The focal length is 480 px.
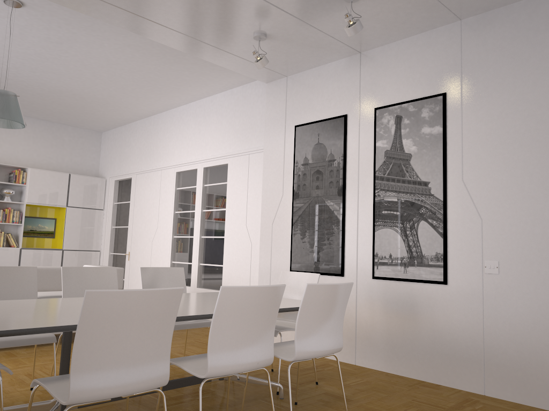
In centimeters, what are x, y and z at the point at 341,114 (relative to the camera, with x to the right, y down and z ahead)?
(75, -91, 532)

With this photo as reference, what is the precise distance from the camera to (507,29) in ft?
13.5

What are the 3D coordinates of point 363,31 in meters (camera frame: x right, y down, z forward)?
(0.89, -1.63, 4.72)

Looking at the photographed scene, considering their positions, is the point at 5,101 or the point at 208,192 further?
the point at 208,192

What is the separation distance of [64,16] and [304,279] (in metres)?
3.72

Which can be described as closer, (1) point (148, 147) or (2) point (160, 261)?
(2) point (160, 261)

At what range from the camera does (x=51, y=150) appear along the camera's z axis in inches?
368

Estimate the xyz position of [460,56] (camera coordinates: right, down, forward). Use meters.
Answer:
(1.72, -1.28, 4.40)

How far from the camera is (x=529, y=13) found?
4004 mm

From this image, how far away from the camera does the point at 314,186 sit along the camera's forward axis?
5.46 m

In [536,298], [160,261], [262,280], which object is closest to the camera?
[536,298]

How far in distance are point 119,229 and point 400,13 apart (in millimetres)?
7262

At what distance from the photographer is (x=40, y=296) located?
5315mm

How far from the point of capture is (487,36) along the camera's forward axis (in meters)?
4.24

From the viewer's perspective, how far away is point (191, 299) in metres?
3.67

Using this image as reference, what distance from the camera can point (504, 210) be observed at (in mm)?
3967

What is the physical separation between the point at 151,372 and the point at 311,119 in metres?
3.99

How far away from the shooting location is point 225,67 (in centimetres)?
578

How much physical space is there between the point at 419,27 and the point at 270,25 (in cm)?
145

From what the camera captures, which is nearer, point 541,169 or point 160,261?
point 541,169

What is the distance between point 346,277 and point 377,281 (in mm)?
391

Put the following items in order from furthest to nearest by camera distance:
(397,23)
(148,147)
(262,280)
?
(148,147) → (262,280) → (397,23)

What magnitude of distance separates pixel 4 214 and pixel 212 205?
13.2 feet
